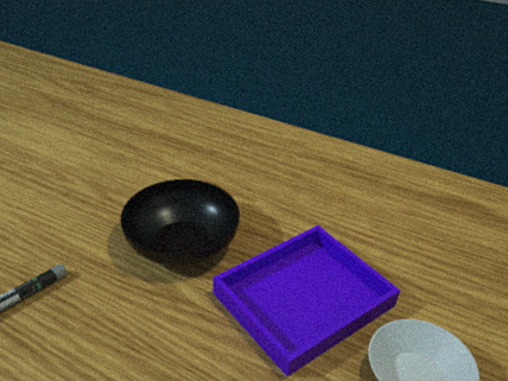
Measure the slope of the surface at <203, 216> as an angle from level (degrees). 30°
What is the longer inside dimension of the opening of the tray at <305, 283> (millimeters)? 134 mm
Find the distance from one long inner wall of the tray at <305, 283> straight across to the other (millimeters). 110 mm
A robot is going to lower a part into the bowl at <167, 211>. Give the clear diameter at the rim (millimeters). 127 mm
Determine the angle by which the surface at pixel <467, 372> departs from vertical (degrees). 47°
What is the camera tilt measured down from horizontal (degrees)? 37°
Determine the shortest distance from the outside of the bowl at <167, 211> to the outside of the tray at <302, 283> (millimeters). 24 mm
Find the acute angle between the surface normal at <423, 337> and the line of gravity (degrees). 42°
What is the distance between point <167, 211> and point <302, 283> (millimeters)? 190 mm
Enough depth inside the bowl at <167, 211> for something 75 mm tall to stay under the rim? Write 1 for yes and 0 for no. 0
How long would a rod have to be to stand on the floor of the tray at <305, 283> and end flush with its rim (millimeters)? 18 mm
